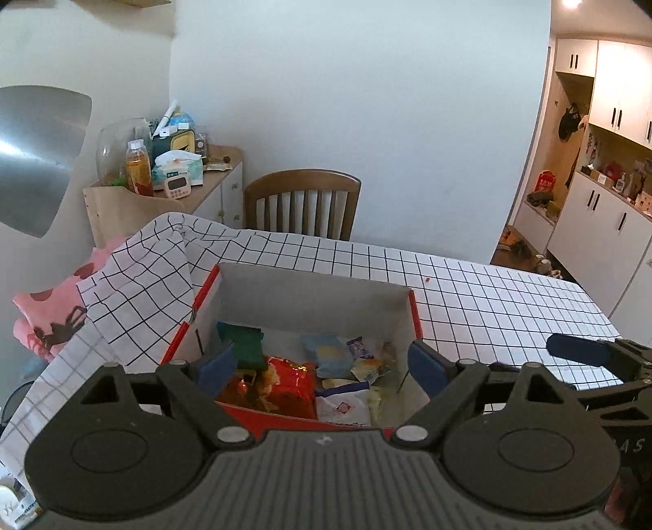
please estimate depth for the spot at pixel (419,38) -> Roughly 889 millimetres from the viewpoint.
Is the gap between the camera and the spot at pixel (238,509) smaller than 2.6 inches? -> yes
